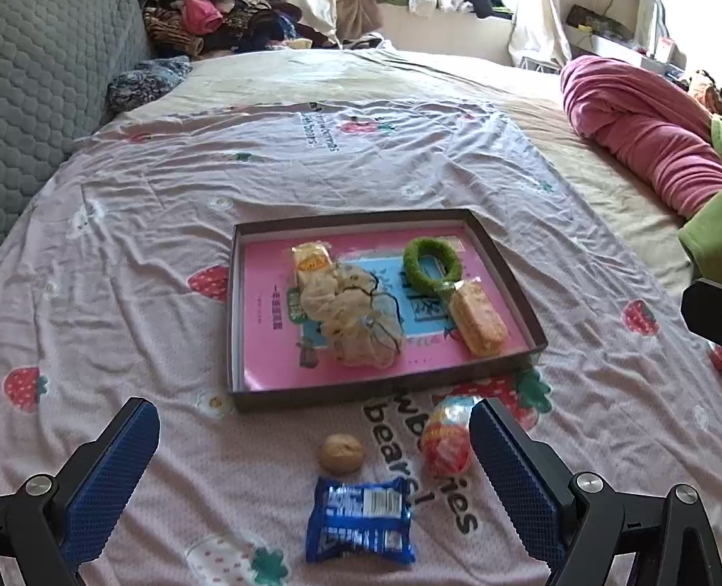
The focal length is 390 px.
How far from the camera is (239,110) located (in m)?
0.766

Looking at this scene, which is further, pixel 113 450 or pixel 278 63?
pixel 278 63

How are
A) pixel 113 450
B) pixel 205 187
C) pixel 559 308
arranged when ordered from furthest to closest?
pixel 205 187
pixel 559 308
pixel 113 450

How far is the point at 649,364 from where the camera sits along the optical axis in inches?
14.45

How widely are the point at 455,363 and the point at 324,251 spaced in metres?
0.187

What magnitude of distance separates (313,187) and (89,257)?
33.6 centimetres

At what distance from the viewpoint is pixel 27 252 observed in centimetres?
40.4

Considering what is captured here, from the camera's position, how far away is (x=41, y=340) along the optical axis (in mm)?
317

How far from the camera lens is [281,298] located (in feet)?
1.358

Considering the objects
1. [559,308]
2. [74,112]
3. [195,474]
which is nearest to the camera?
[195,474]

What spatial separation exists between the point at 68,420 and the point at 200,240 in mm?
279

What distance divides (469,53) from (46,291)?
3.130 metres

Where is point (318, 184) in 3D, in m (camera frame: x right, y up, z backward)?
(-0.061, 0.161, -0.563)

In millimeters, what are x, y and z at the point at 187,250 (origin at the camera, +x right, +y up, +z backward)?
(-216, 53, -454)

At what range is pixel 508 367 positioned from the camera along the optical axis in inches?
14.07

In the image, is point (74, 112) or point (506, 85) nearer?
point (74, 112)

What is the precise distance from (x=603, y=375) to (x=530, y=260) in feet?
0.602

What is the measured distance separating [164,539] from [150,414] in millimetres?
205

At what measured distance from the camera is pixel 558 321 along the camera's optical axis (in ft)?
1.350

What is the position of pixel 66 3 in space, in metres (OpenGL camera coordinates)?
(-0.766, 0.798, -0.597)

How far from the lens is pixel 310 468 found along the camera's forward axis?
0.292 metres

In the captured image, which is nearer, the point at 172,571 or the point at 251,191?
the point at 172,571

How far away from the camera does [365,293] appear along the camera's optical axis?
355mm
